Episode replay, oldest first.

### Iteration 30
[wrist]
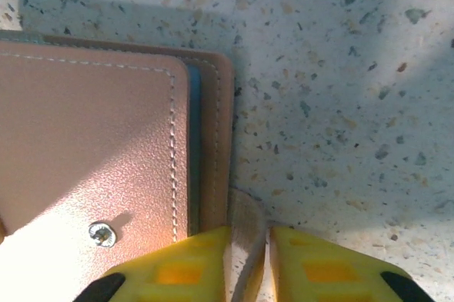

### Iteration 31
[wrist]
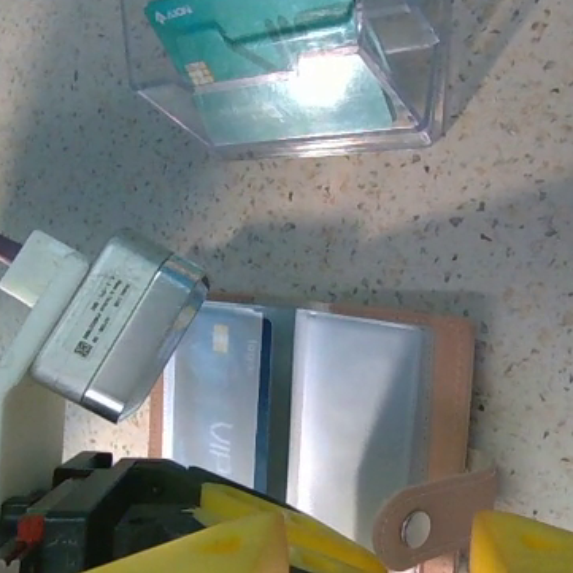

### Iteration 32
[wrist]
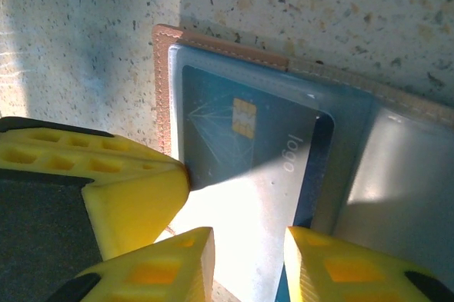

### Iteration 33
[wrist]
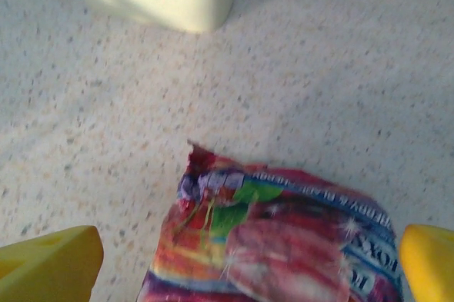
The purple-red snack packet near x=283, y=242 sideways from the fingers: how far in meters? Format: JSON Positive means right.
{"right_m": 0.014}
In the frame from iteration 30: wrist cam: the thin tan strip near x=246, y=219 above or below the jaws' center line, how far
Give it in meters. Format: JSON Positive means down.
{"down_m": -0.006}
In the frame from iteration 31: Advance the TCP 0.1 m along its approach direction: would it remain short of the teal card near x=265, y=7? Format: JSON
{"result": true}
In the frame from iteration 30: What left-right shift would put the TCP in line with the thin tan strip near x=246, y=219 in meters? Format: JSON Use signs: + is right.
{"right_m": -0.001}
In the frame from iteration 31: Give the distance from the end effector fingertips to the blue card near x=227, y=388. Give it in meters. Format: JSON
{"result_m": 0.161}
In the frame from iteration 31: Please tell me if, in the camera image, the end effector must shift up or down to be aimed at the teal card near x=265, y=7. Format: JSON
{"result": "up"}
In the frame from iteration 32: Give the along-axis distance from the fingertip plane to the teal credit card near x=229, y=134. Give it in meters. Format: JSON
{"result_m": 0.015}
